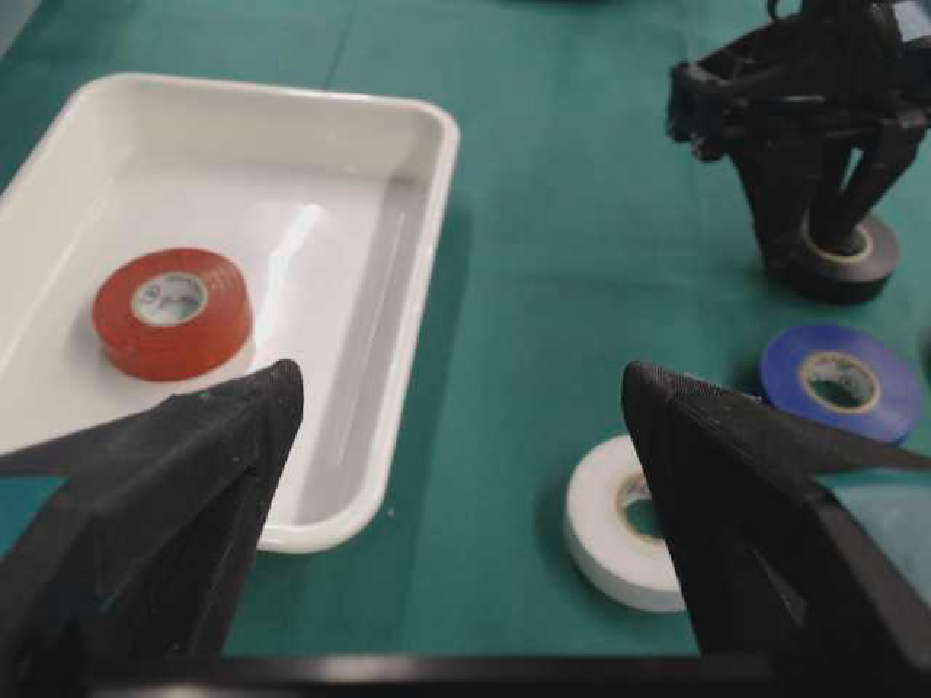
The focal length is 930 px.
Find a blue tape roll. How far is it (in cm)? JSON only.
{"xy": [829, 374], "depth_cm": 44.6}
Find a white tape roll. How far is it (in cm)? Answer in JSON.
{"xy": [629, 563], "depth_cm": 36.9}
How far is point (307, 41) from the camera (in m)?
0.647
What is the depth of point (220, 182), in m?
0.545
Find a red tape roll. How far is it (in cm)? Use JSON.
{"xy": [172, 313], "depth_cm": 44.8}
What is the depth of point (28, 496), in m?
0.097
